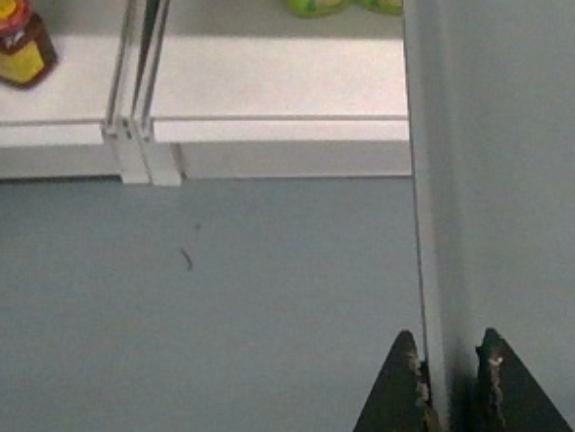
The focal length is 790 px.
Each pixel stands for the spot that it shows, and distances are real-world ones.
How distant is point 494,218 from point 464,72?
1.23 inches

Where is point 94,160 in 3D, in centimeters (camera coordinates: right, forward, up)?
(-26.4, 111.6, 7.8)

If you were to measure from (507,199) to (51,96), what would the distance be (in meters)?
0.986

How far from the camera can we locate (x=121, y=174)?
45.19 inches

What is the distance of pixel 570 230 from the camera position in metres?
0.116

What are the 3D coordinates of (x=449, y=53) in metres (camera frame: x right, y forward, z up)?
(0.029, 0.138, 0.030)

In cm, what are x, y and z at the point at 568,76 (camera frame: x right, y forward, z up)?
(4.9, 13.2, 2.5)

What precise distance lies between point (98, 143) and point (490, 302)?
959 millimetres

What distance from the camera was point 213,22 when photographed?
1.100 meters

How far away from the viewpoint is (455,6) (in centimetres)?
14.5

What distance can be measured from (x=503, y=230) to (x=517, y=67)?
35 mm

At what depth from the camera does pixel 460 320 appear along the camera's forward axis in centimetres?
10.7

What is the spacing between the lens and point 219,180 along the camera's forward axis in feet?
3.830

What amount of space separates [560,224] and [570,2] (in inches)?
1.98

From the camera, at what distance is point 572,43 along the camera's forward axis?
13.7cm

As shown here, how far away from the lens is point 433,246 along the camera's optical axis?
111mm

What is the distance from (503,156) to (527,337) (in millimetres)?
32

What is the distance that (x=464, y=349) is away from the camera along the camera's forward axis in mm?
105
